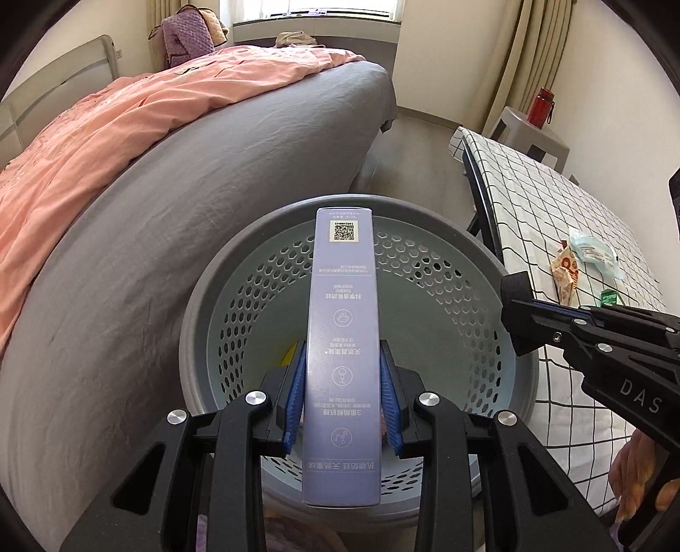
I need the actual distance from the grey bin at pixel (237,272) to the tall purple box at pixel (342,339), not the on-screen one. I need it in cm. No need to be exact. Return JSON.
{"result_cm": 13}
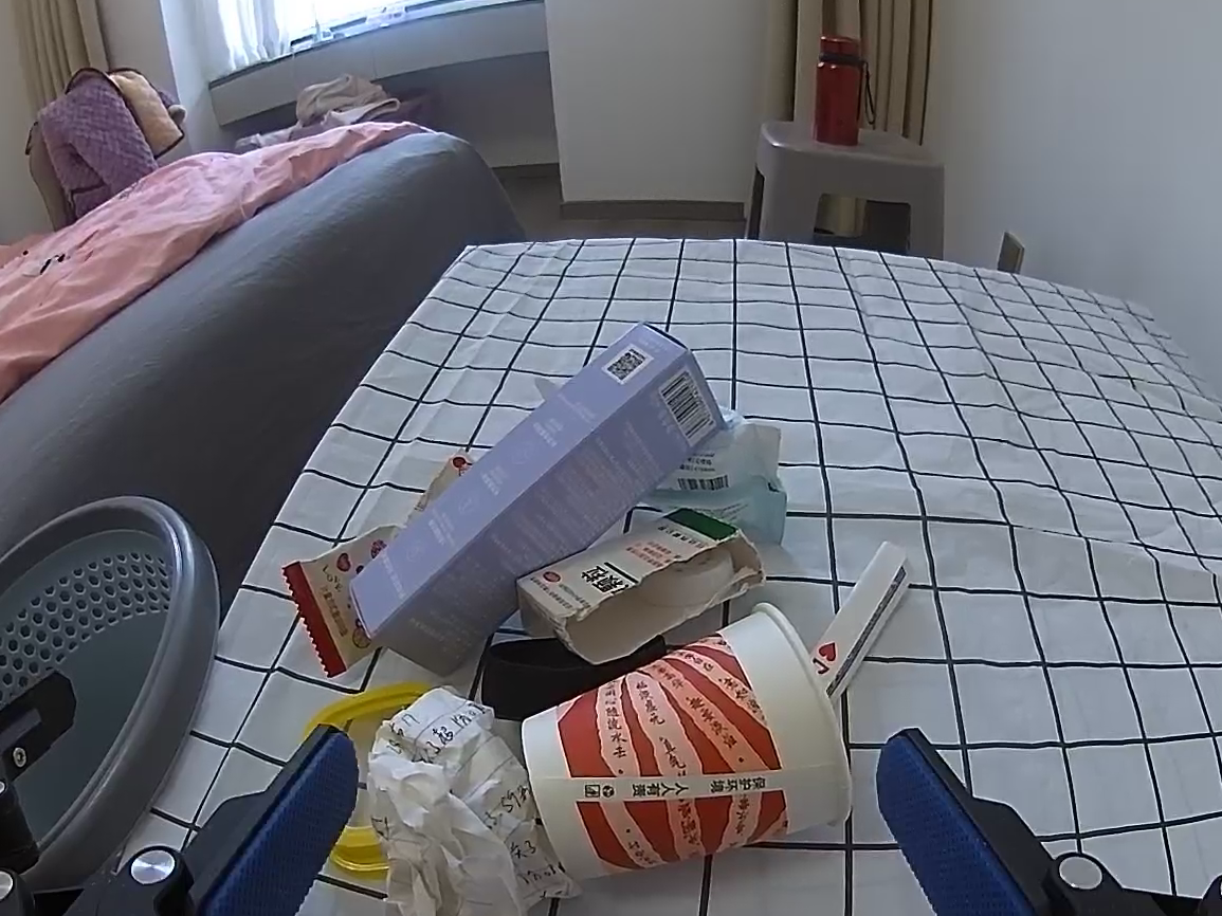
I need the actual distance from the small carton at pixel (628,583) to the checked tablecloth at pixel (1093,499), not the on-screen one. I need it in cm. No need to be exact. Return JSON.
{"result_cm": 28}
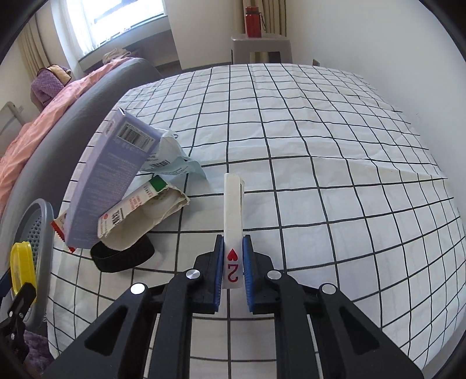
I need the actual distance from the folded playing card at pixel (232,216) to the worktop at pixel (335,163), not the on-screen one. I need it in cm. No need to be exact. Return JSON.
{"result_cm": 14}
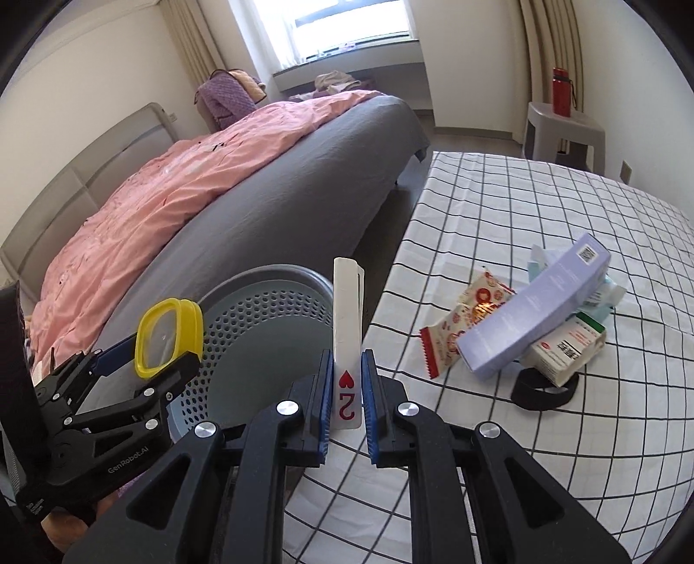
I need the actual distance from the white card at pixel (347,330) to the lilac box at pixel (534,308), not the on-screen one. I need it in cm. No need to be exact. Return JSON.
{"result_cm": 14}
